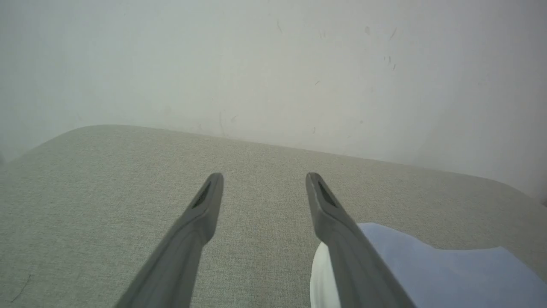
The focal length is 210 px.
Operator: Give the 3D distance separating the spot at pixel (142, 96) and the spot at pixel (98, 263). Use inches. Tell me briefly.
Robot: approx 18.4 inches
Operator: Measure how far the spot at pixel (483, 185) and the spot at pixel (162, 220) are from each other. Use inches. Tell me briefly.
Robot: 21.4 inches or so.
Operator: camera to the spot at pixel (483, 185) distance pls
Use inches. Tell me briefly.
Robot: Approximately 15.1 inches.
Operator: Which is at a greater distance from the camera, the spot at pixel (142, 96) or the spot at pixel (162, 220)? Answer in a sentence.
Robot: The spot at pixel (142, 96) is farther.
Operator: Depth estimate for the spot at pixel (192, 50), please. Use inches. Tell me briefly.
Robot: Roughly 19.1 inches from the viewpoint.
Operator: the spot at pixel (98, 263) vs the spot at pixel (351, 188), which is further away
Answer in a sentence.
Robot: I think the spot at pixel (351, 188).
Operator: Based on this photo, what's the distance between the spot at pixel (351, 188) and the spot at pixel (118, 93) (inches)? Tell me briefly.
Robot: Around 23.5 inches, point to point.
